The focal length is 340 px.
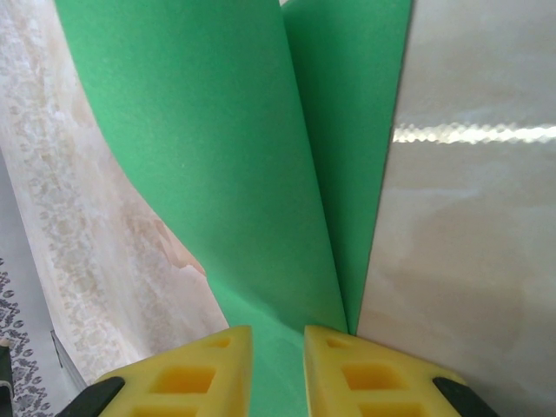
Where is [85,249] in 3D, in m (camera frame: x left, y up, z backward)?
(0.147, -0.029, -0.258)

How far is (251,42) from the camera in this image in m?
0.061

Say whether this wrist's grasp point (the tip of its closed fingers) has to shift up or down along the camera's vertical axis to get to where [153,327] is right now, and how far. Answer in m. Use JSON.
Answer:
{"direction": "down", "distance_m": 0.029}

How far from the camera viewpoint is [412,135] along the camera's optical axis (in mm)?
61

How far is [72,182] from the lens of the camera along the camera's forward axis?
238mm

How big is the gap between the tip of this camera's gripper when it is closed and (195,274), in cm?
5.5

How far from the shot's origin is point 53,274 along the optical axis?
411 millimetres

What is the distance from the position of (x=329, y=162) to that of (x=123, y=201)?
0.134 meters

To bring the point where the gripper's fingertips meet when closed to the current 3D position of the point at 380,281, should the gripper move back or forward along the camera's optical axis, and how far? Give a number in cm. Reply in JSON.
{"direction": "back", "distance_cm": 2.0}

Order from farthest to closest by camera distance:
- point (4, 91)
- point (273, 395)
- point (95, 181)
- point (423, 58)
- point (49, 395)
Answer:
1. point (49, 395)
2. point (4, 91)
3. point (95, 181)
4. point (273, 395)
5. point (423, 58)

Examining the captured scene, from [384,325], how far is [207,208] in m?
0.047

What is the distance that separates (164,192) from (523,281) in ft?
0.224

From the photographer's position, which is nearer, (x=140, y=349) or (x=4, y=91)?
(x=140, y=349)

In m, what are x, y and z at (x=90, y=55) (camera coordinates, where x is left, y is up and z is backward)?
(0.033, 0.028, -0.060)

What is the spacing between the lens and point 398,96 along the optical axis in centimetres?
6.1

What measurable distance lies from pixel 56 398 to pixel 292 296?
74.9cm

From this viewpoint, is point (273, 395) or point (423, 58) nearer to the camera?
point (423, 58)

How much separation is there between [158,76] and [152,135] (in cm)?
1.1

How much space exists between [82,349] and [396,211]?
434mm

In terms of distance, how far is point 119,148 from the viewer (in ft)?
0.228

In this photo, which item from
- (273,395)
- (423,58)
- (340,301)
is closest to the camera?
(423,58)

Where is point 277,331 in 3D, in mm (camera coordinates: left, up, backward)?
(0, -33, -95)

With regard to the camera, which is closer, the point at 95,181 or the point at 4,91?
the point at 95,181

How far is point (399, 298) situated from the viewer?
0.071 metres

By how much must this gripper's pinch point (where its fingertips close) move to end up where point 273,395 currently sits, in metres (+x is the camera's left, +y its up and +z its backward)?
(0.002, -0.025, -0.018)

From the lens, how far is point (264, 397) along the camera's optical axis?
0.379 feet

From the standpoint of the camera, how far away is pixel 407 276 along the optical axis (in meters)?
0.068
